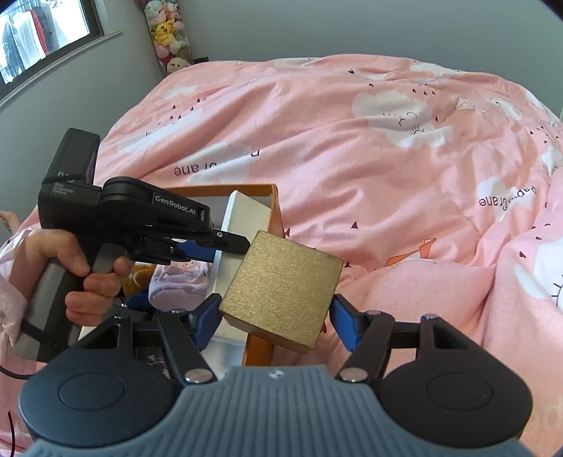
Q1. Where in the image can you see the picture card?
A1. Can't see any picture card.

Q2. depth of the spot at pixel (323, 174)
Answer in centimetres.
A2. Around 35.5cm.

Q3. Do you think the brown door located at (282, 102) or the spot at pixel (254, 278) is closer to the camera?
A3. No brown door visible.

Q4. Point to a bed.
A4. (352, 141)

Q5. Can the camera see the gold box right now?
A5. Yep.

